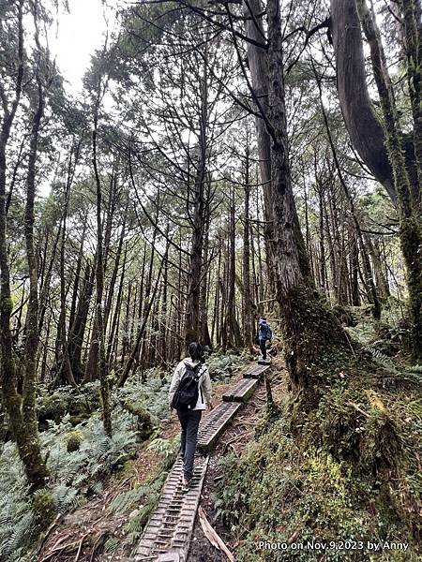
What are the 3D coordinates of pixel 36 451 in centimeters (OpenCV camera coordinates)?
(-297, 291, 458)

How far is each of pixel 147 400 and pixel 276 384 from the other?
12.8 ft

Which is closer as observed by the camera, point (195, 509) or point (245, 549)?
point (245, 549)

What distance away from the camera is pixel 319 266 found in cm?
1811

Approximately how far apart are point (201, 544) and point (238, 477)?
863 mm

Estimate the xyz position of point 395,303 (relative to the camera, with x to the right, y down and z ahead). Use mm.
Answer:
(4043, 504, 5910)

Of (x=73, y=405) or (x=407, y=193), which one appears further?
(x=73, y=405)

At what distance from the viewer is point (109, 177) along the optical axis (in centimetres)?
1150

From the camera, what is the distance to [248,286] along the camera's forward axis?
12734 mm

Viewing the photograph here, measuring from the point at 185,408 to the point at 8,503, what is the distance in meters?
3.58

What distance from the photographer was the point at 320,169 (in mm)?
11992

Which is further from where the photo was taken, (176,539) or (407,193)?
(407,193)

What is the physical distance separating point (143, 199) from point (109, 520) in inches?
473

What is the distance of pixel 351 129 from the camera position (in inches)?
197

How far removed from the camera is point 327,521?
2350 millimetres

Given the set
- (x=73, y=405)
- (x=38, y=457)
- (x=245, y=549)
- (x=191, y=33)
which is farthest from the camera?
(x=73, y=405)

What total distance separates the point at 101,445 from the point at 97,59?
910 centimetres

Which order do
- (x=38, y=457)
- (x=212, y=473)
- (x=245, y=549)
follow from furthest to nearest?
(x=38, y=457)
(x=212, y=473)
(x=245, y=549)

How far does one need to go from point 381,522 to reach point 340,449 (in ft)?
1.91

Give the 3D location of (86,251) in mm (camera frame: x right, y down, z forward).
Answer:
(-6547, -1557, 14195)

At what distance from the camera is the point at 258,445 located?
3770mm

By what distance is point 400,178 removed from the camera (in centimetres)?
364

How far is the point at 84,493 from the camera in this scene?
4465 millimetres
